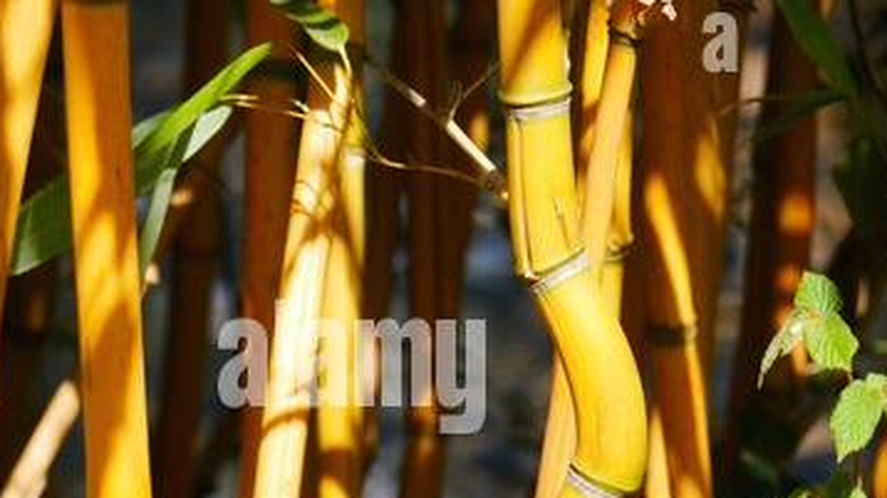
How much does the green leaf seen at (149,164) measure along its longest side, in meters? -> I'd say 0.179 meters.
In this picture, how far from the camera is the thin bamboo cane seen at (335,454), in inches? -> 69.0 inches from the camera.
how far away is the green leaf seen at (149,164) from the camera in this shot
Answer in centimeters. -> Roughly 158.6 centimeters.
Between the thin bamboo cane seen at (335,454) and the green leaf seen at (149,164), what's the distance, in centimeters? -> Straight line: 25.0 centimeters.
